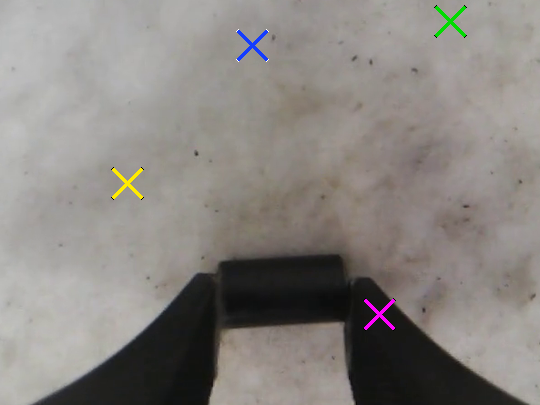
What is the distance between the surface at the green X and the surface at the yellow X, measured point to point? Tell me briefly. About 9.4 cm.
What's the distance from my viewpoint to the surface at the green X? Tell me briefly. About 11.3 cm from the camera.
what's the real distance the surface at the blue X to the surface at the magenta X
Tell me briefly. roughly 7.1 cm
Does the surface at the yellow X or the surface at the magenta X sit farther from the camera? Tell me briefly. The surface at the yellow X is the farther one.
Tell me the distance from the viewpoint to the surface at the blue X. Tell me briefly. About 11.3 cm from the camera.
